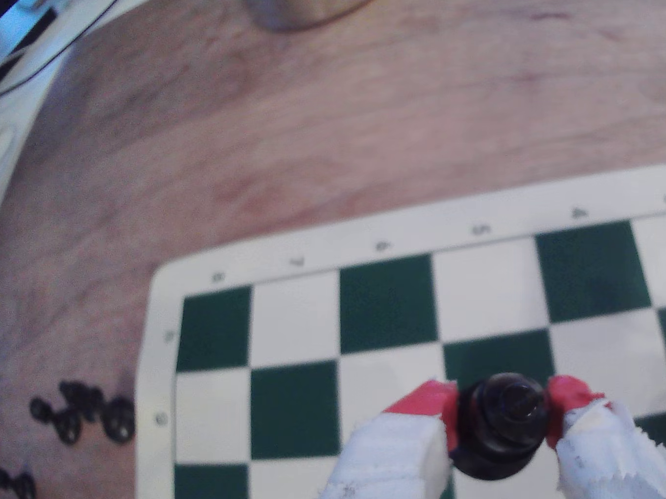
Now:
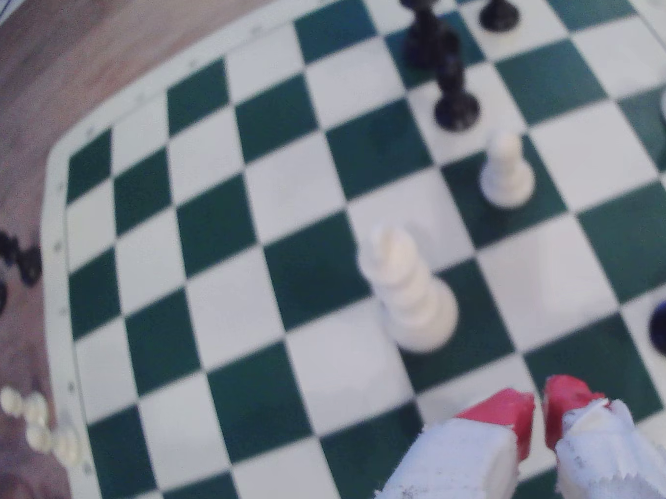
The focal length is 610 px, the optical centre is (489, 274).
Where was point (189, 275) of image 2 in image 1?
out of view
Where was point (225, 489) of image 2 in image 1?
out of view
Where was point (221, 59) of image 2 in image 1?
[427, 256]
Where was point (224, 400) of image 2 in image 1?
out of view
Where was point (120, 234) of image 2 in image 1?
[258, 457]
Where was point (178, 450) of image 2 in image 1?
out of view
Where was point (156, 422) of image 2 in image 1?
out of view
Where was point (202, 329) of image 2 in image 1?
out of view
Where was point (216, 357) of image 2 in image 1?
out of view
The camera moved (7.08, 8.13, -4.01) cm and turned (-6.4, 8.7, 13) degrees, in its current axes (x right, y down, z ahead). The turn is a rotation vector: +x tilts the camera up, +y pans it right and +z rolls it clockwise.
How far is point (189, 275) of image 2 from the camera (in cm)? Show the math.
In image 1: out of view, so can't triangulate
Depth ≈ 21.2 cm
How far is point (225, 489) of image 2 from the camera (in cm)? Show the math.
In image 1: out of view, so can't triangulate
Depth ≈ 18.2 cm
